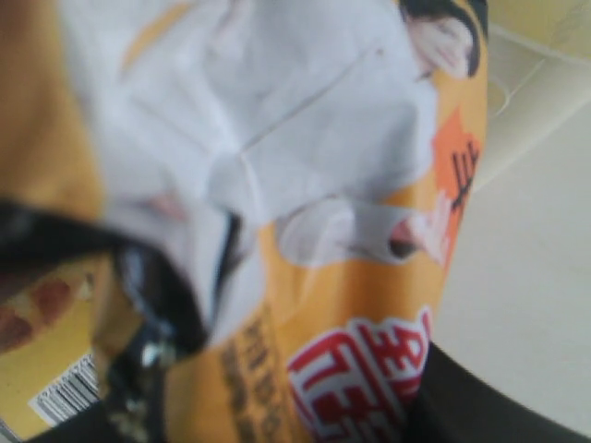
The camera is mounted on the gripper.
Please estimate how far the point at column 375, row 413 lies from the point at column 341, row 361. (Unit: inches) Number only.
0.3
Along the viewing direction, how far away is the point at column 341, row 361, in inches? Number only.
2.7
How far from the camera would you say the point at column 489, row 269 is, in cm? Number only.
32.3
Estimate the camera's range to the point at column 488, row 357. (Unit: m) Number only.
0.292
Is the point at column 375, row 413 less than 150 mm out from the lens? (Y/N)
Y.
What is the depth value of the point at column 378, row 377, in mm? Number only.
67
